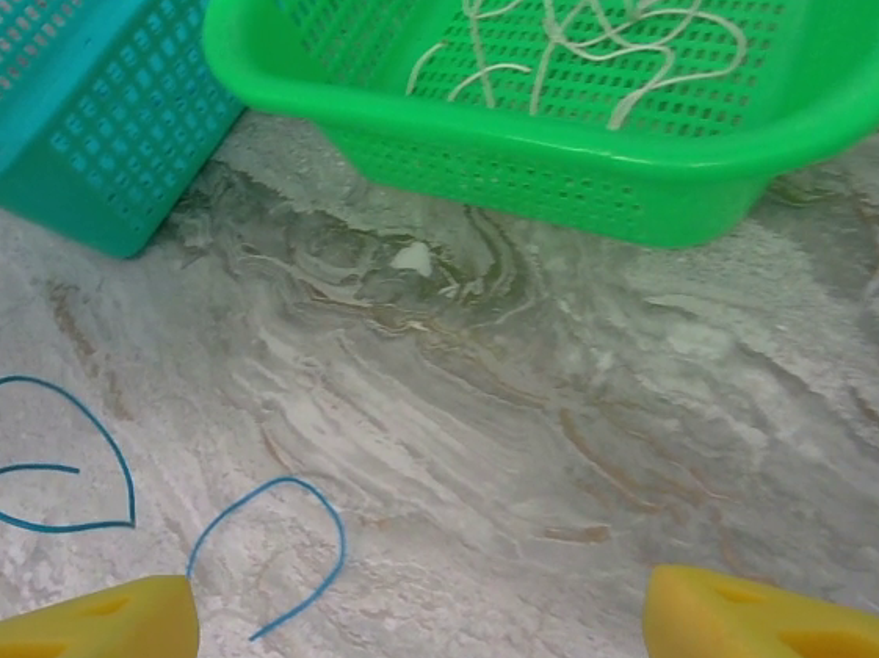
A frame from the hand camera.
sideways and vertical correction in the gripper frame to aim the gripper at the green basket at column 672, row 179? right: 7.3 centimetres; up: 4.7 centimetres
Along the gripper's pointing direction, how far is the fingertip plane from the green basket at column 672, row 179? 10.8 centimetres
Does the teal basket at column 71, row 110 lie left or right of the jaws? left
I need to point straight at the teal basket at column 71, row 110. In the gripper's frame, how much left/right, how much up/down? left: 14.5 centimetres; up: 6.1 centimetres
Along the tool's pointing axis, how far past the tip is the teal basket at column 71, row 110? 21.1 centimetres
